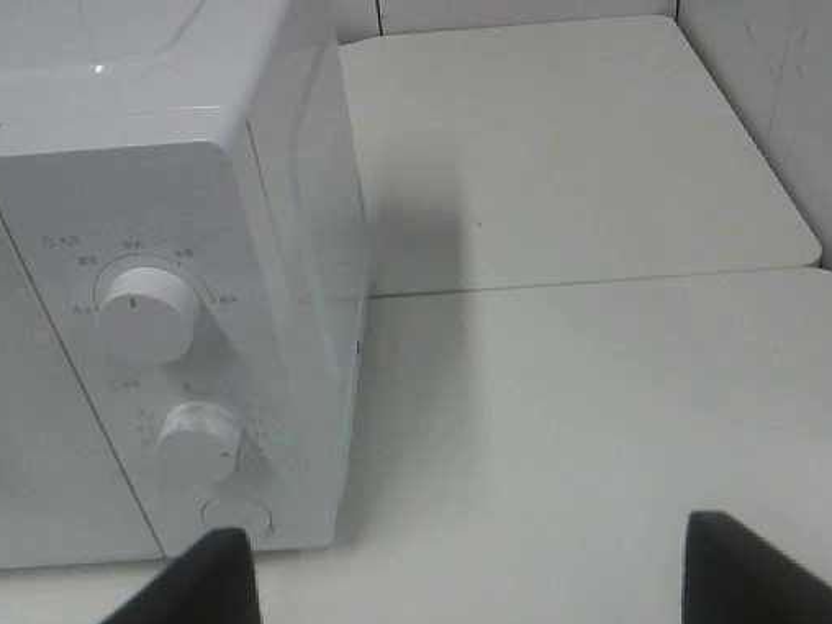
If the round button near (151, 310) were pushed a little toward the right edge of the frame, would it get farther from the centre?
no
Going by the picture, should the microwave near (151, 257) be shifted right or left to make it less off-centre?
right
